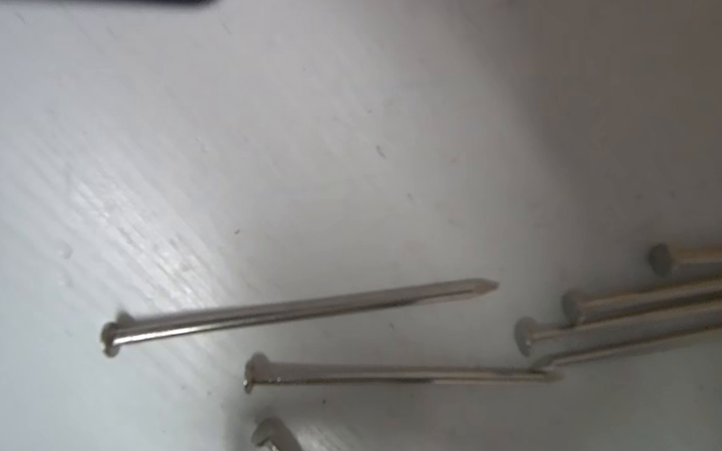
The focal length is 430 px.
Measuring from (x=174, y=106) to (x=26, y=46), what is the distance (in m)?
0.030

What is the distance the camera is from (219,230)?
0.091m

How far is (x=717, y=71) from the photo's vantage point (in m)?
0.097

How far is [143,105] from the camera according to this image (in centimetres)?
8.5

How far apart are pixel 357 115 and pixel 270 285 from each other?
39 mm

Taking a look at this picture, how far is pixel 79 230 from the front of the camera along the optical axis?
0.289 ft

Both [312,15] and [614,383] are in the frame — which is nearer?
[312,15]

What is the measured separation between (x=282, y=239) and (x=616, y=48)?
0.078m

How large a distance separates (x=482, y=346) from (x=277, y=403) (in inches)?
1.95

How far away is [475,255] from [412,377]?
3.0 cm

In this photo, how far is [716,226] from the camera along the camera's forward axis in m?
0.104

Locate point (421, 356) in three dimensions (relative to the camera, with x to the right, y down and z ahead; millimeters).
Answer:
(13, 28, 102)

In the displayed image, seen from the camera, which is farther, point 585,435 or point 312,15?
point 585,435

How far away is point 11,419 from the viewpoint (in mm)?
95

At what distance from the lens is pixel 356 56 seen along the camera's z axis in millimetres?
88

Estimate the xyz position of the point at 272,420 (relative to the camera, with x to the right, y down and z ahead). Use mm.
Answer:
(-21, 43, 101)

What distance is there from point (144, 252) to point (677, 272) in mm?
119

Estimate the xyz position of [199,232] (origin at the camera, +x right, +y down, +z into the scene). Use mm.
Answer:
(-35, 1, 91)

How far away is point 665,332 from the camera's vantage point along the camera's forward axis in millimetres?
107

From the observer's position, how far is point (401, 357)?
101 mm
